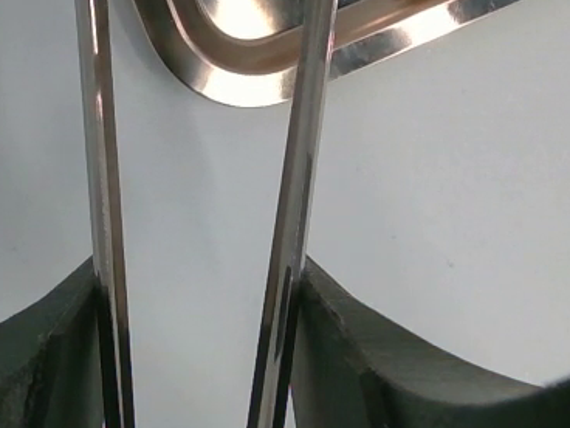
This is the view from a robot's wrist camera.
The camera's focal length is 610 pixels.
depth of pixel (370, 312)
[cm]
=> About 10.8 centimetres.
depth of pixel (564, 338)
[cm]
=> About 27.1 centimetres.
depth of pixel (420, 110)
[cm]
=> About 22.3 centimetres.
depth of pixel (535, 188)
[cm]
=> About 24.4 centimetres.
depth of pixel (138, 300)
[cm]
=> About 21.9 centimetres.
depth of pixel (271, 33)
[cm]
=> About 20.0 centimetres.
